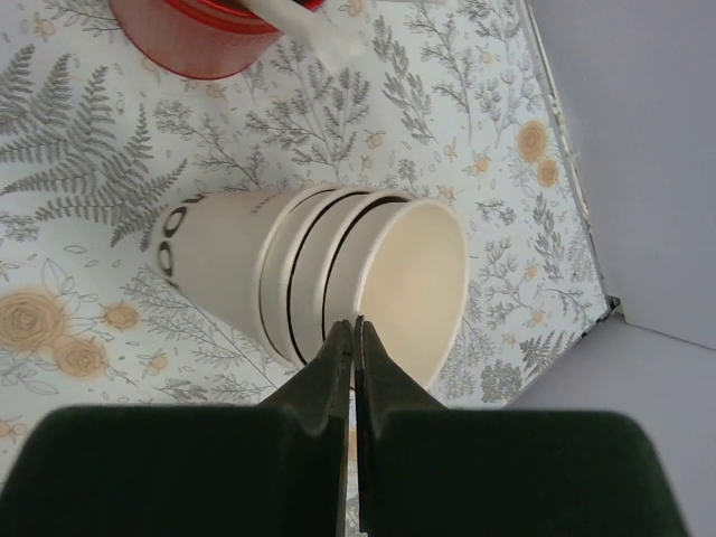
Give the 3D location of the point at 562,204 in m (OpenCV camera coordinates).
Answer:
(0.221, -0.075, 0.475)

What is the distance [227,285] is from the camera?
18.9 centimetres

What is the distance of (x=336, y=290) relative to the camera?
0.490 ft

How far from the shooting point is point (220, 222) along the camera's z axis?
20.5cm

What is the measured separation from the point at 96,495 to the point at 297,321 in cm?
13.4

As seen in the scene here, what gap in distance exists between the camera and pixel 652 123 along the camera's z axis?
15.14 inches

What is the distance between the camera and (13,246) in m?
0.276

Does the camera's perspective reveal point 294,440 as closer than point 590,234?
Yes

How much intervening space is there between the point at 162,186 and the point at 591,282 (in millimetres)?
477

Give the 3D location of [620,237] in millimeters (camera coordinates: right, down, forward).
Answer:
(297, -40, 494)

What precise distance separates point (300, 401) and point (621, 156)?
0.462 m

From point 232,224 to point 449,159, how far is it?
0.259 meters

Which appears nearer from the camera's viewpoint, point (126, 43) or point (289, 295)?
point (289, 295)

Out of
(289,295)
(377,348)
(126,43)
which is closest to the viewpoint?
(377,348)

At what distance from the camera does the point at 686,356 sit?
498 millimetres

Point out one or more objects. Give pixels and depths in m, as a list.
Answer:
- stacked white cups (241, 274): 0.180 m

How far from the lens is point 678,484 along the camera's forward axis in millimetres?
404

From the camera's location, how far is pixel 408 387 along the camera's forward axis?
8.9cm
